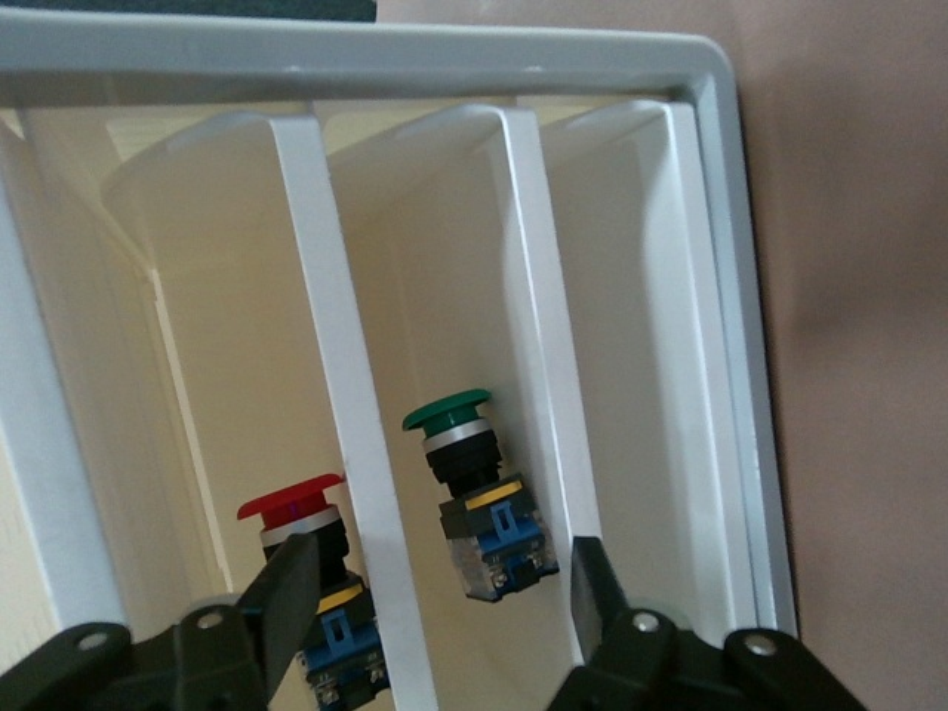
Query: How far is the green-capped button seen at (452, 416) displaced vertically from the end effector's aim, in the end effector frame (cm)? Use a full sentence.
Result: The end-effector-frame vertical offset from the gripper line to the green-capped button seen at (452, 416) comes out to 3.5 centimetres up.
Query: How far apart are the fingertips and the red-capped button seen at (294, 504) (cm)? Use a full sentence.
Result: Measured from the fingertips, the red-capped button seen at (294, 504) is 6.5 centimetres away.
Query: Tell me how much farther the gripper must advance to line up with the green-capped button seen at (452, 416). In cm, please. Use a full sentence.
Result: The fingertips would come level with the green-capped button seen at (452, 416) after a forward move of 6.7 centimetres.
